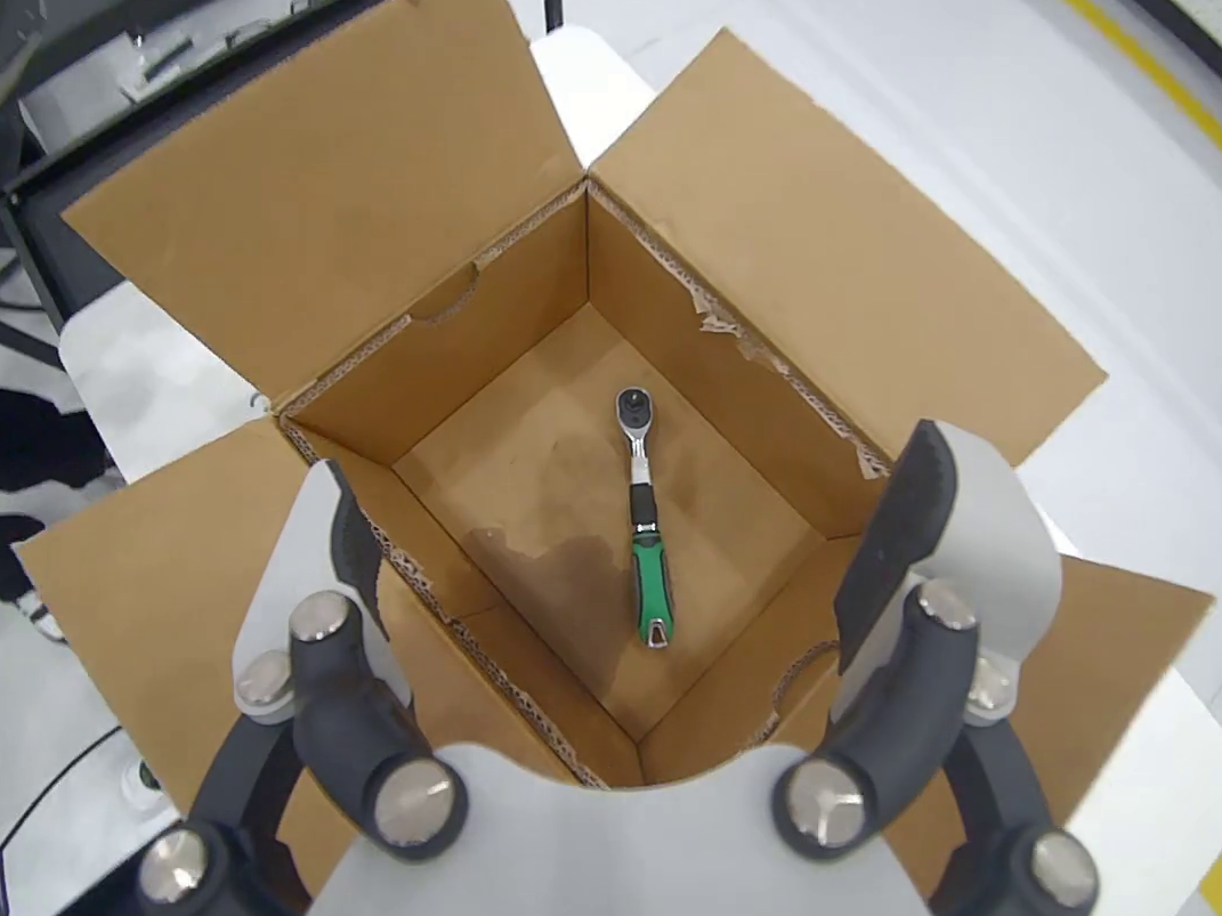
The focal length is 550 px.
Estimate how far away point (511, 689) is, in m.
0.277
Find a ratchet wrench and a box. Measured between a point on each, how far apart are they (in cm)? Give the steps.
Ratchet wrench: at (647, 532), depth ≈ 41.8 cm
Box: at (273, 201), depth ≈ 25.1 cm
Difference across the image ≈ 26.0 cm
Depth difference = 41.8 - 25.1 = 16.7 cm
Total distance = sqrt(difference across the image^2 + depth difference^2) = sqrt(26.0^2 + 16.7^2) = 30.9 cm
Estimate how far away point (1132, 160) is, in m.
1.383
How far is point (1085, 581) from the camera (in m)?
0.238
